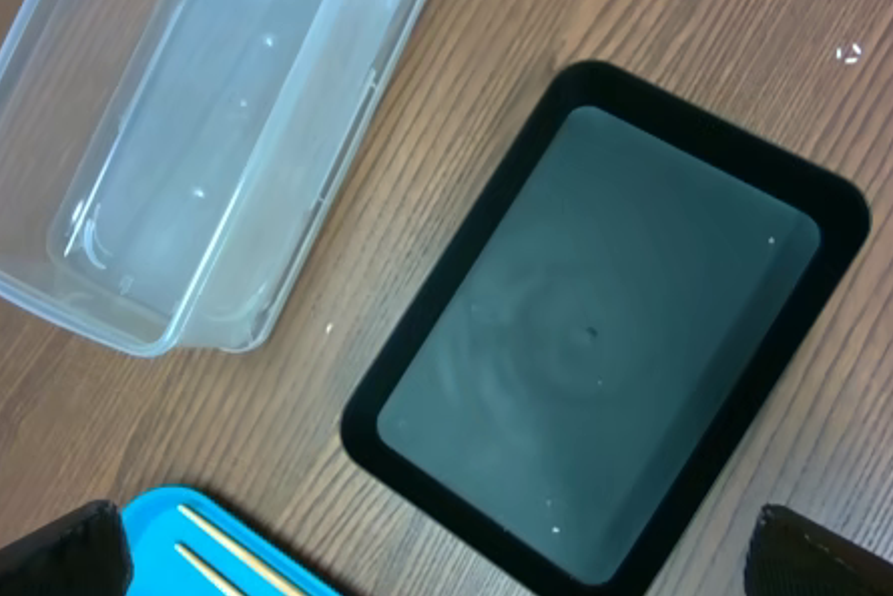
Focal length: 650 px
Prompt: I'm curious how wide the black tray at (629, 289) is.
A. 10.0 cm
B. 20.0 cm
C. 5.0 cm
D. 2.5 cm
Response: B

